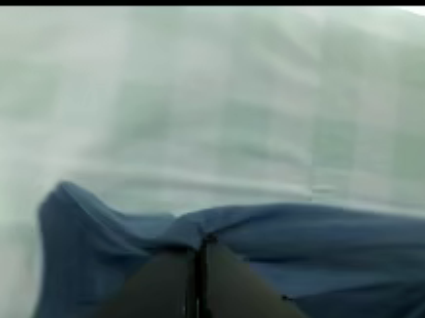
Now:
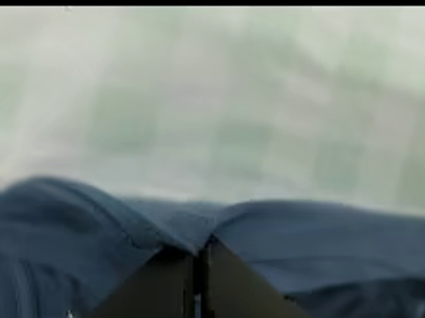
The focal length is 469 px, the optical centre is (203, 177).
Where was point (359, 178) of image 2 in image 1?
[356, 153]
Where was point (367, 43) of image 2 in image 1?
[345, 36]
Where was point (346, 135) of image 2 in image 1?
[338, 115]
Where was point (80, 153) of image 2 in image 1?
[108, 139]
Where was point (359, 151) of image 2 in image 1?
[352, 129]
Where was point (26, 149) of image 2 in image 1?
[61, 138]
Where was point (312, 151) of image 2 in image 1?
[310, 130]
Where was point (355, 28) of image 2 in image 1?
[332, 24]
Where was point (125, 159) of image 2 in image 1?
[146, 143]
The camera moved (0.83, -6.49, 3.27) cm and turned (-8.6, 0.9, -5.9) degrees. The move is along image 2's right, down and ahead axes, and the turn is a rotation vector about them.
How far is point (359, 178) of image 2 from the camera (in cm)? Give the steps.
In image 1: (356, 153)
Lens distortion: small
With the camera's turn undone = (356, 153) rotated by (8.6, -0.9, 5.9) degrees = (356, 98)
Shift in y = 98 - 178 = -80 px
Pixels from centre = 98 - 177 = -79 px
Depth = (focal length * move down - pixels from centre * move ahead) / shift = (469 * (-6.49) - (-79) * 3.27) / (-80) = (-3043.81 - (-258.33)) / (-80) = -2785.48 / (-80) = 34.8 cm
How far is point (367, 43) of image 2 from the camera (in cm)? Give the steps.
In image 1: (345, 36)
Lens distortion: small
With the camera's turn undone = (345, 36) rotated by (8.6, -0.9, 5.9) degrees = (363, -28)
Shift in y = -28 - 43 = -71 px
Pixels from centre = -28 - 177 = -205 px
Depth = (focal length * move down - pixels from centre * move ahead) / shift = (469 * (-6.49) - (-205) * 3.27) / (-71) = (-3043.81 - (-670.35)) / (-71) = -2373.46 / (-71) = 33.4 cm
